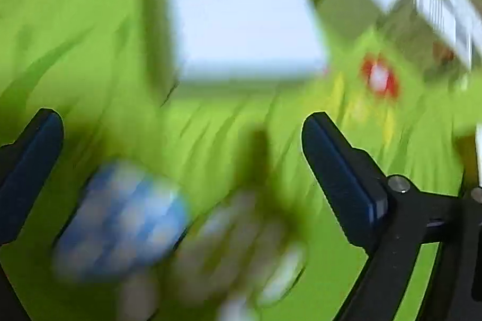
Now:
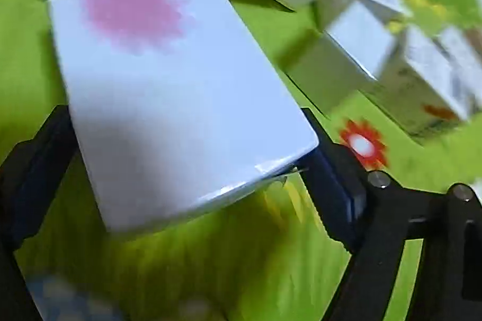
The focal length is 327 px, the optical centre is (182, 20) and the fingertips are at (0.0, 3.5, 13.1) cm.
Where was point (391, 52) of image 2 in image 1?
out of view
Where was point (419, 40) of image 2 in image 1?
out of view
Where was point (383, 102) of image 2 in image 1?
[396, 39]
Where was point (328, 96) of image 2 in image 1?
[350, 30]
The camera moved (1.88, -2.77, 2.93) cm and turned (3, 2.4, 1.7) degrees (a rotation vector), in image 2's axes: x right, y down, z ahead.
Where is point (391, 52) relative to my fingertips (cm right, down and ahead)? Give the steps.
Same point in image 1: out of view, so can't triangulate
Depth by eye ≈ 15.6 cm
Right of the camera ≈ 11.7 cm
Down from the camera ≈ 1.8 cm
Offset = (right, down, depth) - fingertips = (11.7, 1.8, 15.6) - (0.0, 3.5, 13.1) = (11.7, -1.7, 2.5) cm
Would closing now pinch that exact spot? no
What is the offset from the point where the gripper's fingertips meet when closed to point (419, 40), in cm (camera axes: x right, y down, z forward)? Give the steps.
Same point in image 1: out of view, so can't triangulate
Depth by eye ≈ 16.0 cm
Right of the camera ≈ 14.4 cm
Down from the camera ≈ 1.2 cm
Offset = (right, down, depth) - fingertips = (14.4, 1.2, 16.0) - (0.0, 3.5, 13.1) = (14.4, -2.3, 2.9) cm
Would closing now pinch that exact spot? no
